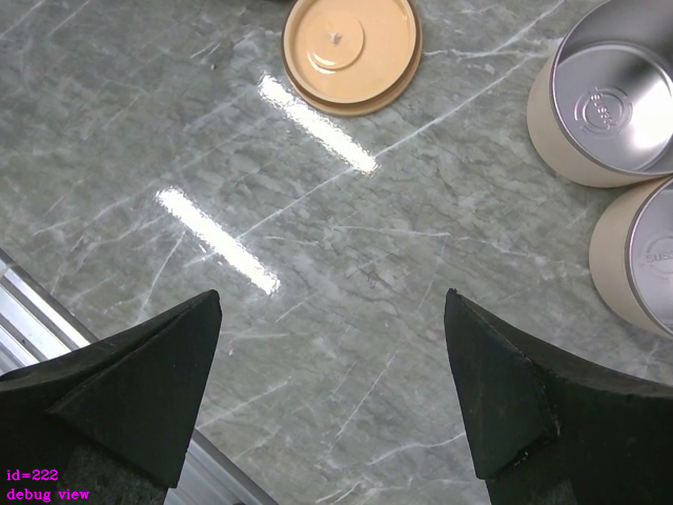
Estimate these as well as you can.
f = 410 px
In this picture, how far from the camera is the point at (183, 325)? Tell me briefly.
I'd estimate 117 millimeters.
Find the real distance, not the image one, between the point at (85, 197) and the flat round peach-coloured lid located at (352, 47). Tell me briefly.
Best guess: 271 millimeters.
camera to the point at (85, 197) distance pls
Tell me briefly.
The camera is 373 millimeters from the point at (85, 197).
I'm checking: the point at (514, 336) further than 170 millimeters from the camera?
no
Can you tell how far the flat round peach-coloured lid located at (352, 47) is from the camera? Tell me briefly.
Its depth is about 327 millimeters.
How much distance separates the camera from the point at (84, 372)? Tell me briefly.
About 77 millimeters.
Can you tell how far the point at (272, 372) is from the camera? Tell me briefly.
It's 348 millimeters away.
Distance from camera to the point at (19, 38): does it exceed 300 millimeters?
yes
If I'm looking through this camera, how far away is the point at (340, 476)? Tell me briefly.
340 millimeters from the camera.
